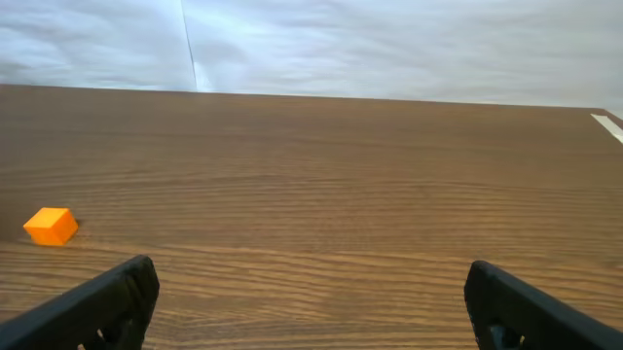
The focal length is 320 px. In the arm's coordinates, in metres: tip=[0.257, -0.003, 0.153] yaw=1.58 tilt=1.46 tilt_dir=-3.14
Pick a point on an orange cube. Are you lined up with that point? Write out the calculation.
Orange cube: at (51, 227)
Going straight down, the gripper lands: below the picture
Gap right in the picture ≈ -0.246 m
Gap up in the picture ≈ 0.152 m
Picture right, in the arm's axes = (cos(yaw), sin(yaw)) = (cos(1.58), sin(1.58)) = (-0.009, 1.000)
Picture up, in the arm's axes = (-sin(yaw), cos(yaw)) = (-1.000, -0.009)
Move = gap right × picture right + gap up × picture up = -0.246 × (-0.009, 1.000) + 0.152 × (-1.000, -0.009) = (-0.150, -0.247) m
Target = tip + move = (0.257, -0.003) + (-0.150, -0.247) = (0.107, -0.250) m
Distance to move = √((-0.150)² + (-0.247)²) = 0.289 m
Lined up (within 0.02 m)? 0.289 ≥ 0.02, so no
